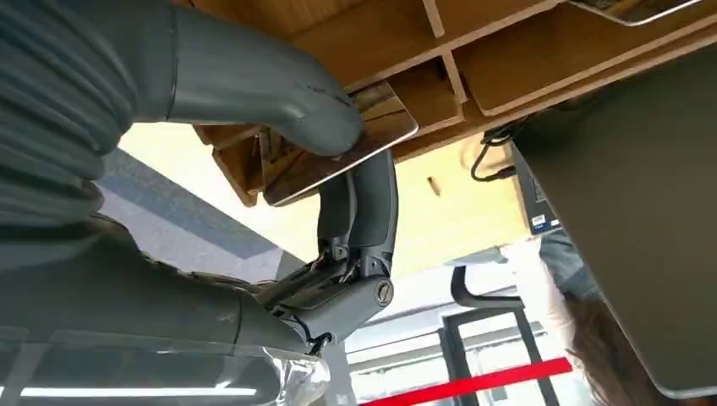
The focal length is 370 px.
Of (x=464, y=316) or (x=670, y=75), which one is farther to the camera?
(x=464, y=316)

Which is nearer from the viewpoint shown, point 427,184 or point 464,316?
point 427,184

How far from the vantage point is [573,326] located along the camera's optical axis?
78.8 centimetres

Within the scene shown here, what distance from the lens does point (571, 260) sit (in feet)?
2.634

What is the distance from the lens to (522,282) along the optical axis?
786 millimetres

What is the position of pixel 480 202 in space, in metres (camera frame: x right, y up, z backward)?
(0.155, 0.004, -0.467)

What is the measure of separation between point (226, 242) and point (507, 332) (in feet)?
9.340

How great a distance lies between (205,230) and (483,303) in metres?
1.327

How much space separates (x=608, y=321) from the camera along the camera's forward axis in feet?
2.406

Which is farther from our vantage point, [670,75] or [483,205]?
[483,205]

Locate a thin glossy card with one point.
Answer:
(382, 127)

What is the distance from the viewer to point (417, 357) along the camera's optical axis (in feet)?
12.062

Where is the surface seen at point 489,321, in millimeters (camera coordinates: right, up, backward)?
(1289, -1149, -3598)

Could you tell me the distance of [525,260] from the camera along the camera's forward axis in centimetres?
73.6

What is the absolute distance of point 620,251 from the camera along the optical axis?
203 millimetres

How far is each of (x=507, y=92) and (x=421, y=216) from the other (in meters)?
0.334

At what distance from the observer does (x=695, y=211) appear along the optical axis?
0.646 ft

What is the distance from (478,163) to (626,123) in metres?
0.125
